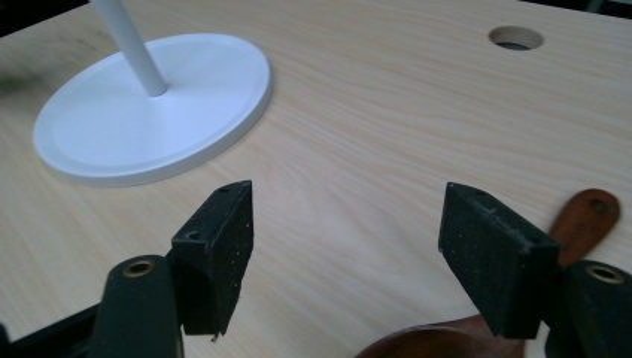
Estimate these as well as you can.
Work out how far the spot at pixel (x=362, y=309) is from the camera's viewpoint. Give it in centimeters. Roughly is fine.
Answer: 17 centimeters
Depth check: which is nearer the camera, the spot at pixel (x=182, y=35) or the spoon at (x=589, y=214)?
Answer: the spoon at (x=589, y=214)
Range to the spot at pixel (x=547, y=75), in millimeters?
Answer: 280 millimeters
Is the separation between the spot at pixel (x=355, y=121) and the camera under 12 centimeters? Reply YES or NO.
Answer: NO
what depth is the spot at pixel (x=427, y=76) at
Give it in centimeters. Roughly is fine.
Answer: 29 centimeters
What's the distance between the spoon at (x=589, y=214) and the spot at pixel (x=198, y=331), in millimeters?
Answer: 210 millimeters
